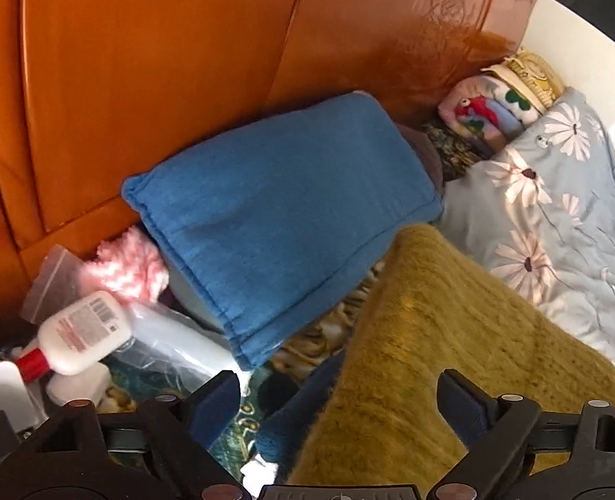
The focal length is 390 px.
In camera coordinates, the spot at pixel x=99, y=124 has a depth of 26.7 cm.
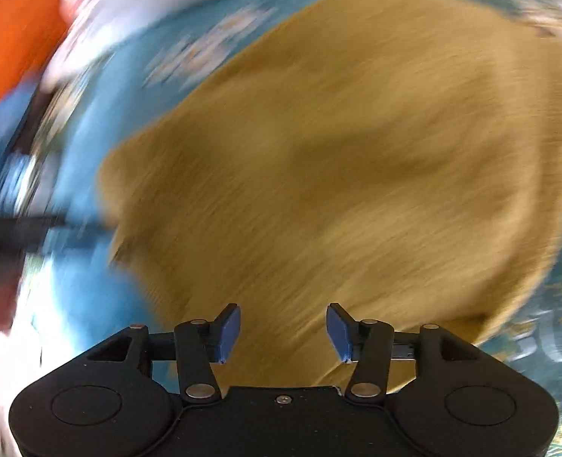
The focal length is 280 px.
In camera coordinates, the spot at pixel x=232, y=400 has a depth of 5.3 cm.
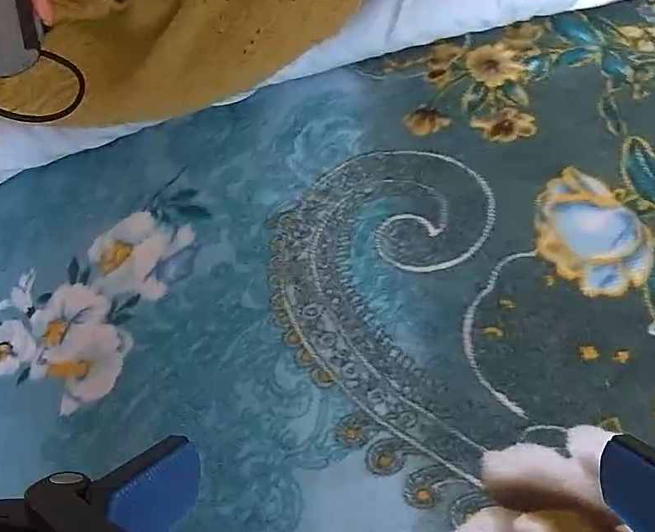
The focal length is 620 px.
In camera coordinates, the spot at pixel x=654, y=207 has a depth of 33.7 cm.
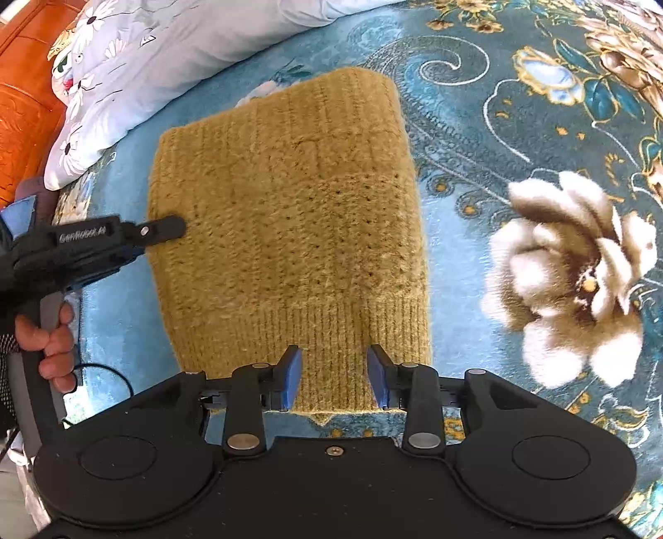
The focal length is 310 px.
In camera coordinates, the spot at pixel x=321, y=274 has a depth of 14.5 cm.
